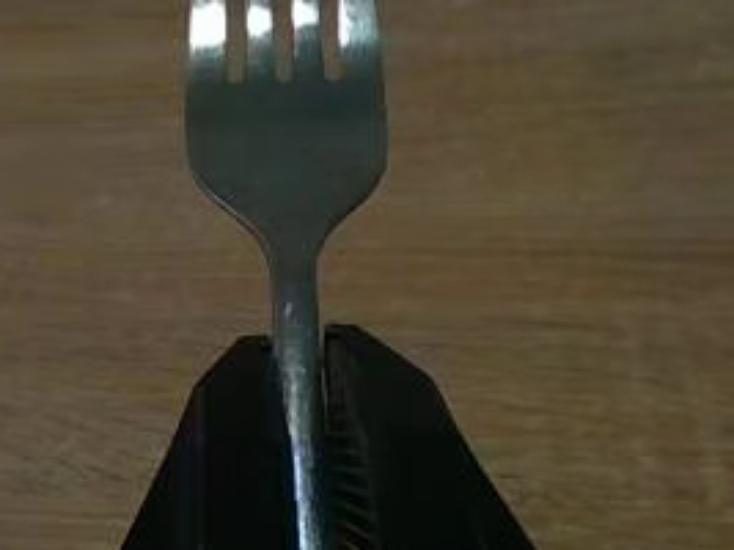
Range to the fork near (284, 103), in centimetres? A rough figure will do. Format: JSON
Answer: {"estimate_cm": 13}
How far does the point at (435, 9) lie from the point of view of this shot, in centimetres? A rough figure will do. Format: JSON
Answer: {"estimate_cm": 40}
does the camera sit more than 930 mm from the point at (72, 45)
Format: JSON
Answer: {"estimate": false}
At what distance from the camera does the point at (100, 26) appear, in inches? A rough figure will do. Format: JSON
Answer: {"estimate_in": 17}
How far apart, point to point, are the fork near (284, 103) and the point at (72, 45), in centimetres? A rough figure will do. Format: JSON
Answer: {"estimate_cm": 33}
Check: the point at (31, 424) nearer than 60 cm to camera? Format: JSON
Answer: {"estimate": true}
